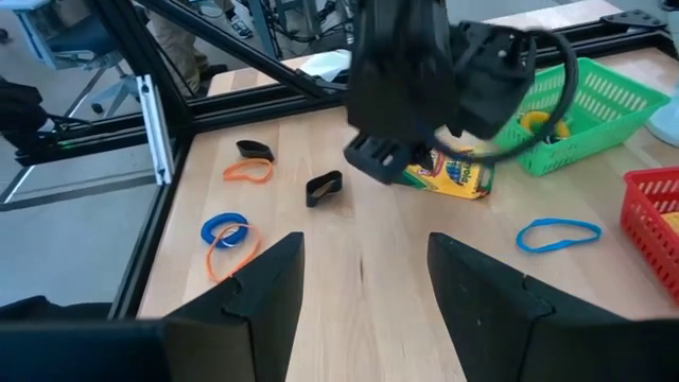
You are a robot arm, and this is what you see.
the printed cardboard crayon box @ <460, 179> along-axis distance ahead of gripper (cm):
26.6
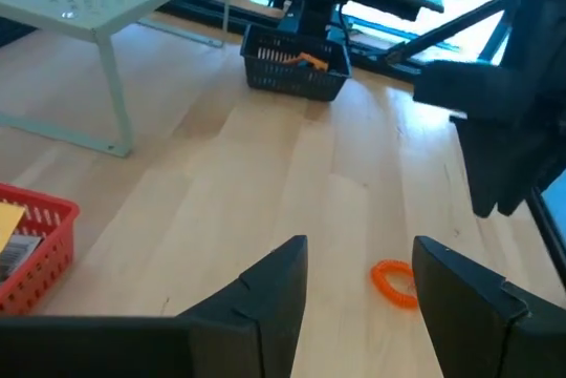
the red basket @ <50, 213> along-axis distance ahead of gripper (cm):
12.0
